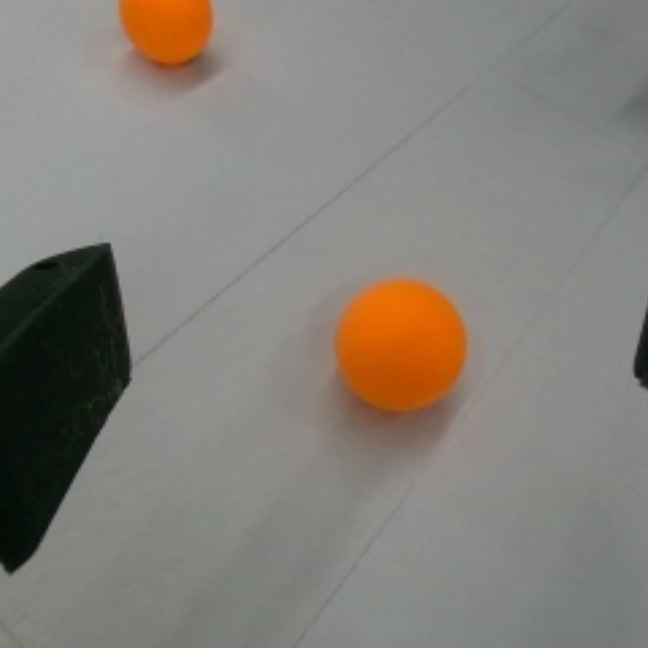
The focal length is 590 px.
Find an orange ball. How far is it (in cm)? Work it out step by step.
Location: (398, 344)
Opposite edges: (400, 279), (400, 409)
Size in the image = 409 - 279 = 130 px
Actual size ≈ 3.8 cm
Depth = focal length * actual size / size in the image = 590 * 3.8 / 130 = 17.2 cm
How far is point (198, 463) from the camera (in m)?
0.174
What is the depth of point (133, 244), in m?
0.214
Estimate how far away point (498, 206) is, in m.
0.250
